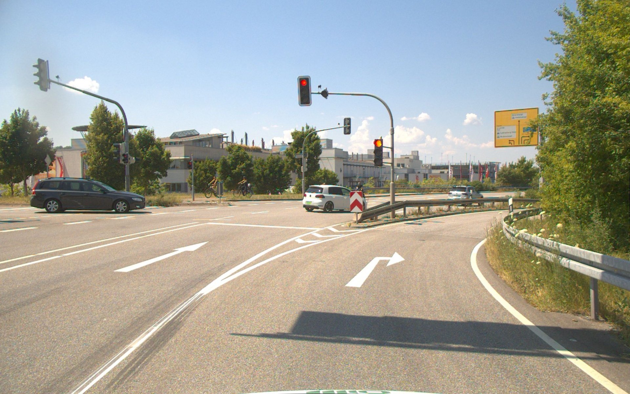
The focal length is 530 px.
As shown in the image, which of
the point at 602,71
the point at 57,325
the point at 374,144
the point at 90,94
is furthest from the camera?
the point at 90,94

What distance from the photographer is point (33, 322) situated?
18.4 ft

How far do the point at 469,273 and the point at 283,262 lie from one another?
357cm

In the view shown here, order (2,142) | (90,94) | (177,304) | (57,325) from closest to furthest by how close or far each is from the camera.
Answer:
(57,325), (177,304), (90,94), (2,142)

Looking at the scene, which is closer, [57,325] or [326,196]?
[57,325]

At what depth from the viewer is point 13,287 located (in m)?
7.29

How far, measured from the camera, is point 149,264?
9.69m

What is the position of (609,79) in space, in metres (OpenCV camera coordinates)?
(6.60, -2.48, 12.08)

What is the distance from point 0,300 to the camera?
20.8ft

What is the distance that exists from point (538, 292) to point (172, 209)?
73.2 ft

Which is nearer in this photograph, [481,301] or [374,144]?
[481,301]

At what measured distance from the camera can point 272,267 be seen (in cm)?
995

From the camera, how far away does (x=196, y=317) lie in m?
6.05

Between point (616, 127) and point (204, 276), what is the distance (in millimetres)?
9991

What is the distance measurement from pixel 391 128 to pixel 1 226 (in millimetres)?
16128

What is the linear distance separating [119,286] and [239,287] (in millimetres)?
1669

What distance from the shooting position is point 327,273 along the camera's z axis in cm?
949

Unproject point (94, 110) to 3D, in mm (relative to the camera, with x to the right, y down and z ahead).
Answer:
(-20682, -7226, 48471)

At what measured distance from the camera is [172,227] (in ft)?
56.6

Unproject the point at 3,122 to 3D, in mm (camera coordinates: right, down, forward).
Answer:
(-29687, -6325, 49634)

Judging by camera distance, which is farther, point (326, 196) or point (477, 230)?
point (326, 196)

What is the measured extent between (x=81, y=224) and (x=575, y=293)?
15.2m

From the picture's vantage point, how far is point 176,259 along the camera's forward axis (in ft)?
34.0
